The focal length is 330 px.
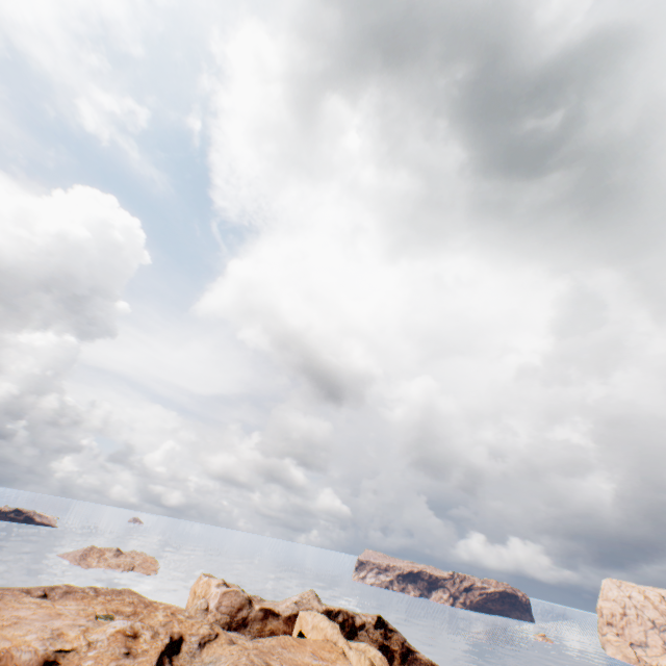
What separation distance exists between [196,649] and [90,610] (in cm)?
1404

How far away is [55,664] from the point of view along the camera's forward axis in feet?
85.3

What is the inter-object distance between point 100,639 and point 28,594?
1990 centimetres

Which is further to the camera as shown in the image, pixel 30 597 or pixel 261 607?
pixel 261 607

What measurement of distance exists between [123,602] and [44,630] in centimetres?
2838

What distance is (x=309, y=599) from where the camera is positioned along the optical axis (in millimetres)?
65562

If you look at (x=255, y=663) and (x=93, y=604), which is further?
(x=93, y=604)

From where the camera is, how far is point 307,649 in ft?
142

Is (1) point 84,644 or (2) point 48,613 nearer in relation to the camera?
(1) point 84,644

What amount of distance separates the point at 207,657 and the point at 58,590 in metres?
29.1

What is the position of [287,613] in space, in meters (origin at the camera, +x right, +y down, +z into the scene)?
(-7.93, 49.14, 58.34)

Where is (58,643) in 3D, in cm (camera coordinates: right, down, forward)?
(-2297, 2602, 2789)

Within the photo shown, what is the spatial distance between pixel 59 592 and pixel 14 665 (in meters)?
29.3

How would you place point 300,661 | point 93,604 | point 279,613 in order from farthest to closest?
1. point 279,613
2. point 93,604
3. point 300,661

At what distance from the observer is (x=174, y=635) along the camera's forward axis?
1331 inches

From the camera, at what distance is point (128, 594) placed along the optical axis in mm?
54625

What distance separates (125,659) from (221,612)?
105ft

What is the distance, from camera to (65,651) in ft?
90.5

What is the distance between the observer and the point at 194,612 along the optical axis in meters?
53.6

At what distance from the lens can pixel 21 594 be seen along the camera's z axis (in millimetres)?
38594

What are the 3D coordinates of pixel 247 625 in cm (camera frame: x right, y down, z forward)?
(-1393, 4753, 5403)

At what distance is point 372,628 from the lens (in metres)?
64.9

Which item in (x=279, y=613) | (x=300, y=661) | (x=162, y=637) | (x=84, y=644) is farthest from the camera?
(x=279, y=613)
